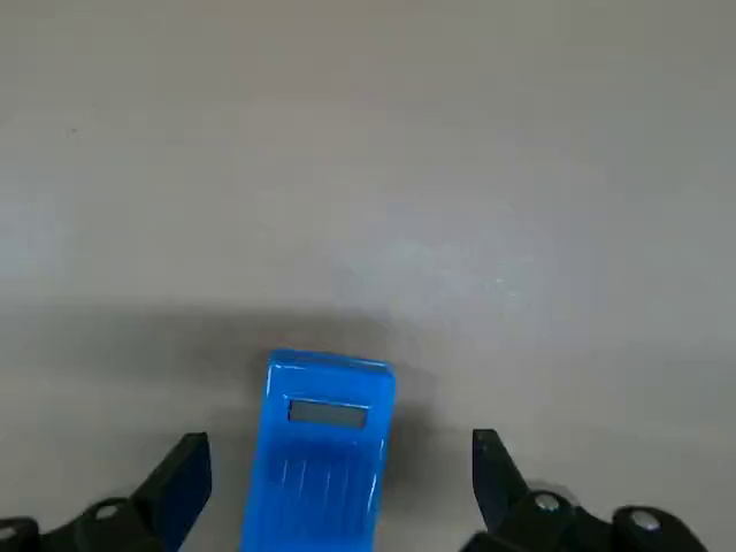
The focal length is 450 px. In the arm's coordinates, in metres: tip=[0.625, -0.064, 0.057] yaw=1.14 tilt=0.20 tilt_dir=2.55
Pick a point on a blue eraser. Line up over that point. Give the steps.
Blue eraser: pixel (328, 403)
Where the gripper would land: (346, 422)
Error right in the image ≈ -0.007 m
Error up in the image ≈ 0.008 m
Image right, in the arm's axes = (cos(yaw), sin(yaw)) = (cos(1.14), sin(1.14)) = (0.418, 0.909)
Image up, in the arm's axes = (-sin(yaw), cos(yaw)) = (-0.909, 0.418)
Move = error right * image right + error up * image up = -0.007 * (0.418, 0.909) + 0.008 * (-0.909, 0.418) = (-0.010, -0.003) m
Target = tip + move = (0.625, -0.064) + (-0.010, -0.003) = (0.615, -0.067) m
Length of the move = sqrt((-0.010)^2 + (-0.003)^2) = 0.010 m
Lined up already (within 0.02 m)? 0.010 < 0.02, so yes
